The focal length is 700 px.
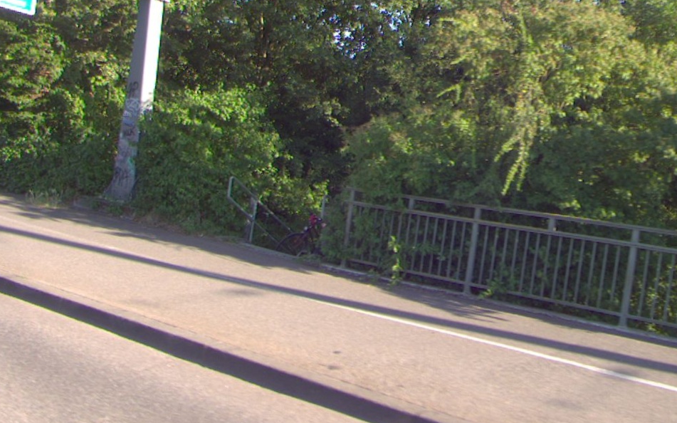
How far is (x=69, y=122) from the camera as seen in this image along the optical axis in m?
15.9

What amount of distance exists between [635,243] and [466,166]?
248 centimetres

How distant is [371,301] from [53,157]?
32.4ft

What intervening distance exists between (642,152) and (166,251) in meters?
6.86

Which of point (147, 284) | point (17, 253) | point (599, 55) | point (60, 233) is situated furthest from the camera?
point (60, 233)

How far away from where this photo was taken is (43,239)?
10.6 meters

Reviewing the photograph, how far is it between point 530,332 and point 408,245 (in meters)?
3.08

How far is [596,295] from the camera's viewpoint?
27.2 feet

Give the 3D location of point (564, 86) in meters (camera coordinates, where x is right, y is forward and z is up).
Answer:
(2.95, 8.84, 1.57)

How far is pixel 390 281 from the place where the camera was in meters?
10.1

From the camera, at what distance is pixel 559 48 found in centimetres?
942

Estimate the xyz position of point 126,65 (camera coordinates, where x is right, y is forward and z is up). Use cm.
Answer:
(-466, 1665, 316)

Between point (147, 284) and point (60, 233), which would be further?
point (60, 233)

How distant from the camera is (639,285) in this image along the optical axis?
8.86 metres

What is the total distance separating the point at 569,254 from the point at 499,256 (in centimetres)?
95

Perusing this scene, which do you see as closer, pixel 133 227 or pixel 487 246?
pixel 487 246

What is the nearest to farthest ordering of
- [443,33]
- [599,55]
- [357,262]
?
[599,55], [443,33], [357,262]

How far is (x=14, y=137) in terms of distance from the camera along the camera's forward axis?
16636 mm

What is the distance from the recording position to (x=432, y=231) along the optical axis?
991 centimetres

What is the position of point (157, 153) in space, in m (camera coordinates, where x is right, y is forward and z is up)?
(-3.27, 13.70, 1.04)

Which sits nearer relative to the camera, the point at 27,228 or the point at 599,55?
the point at 599,55

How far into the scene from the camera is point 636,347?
7.10 metres

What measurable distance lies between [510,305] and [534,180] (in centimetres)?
166
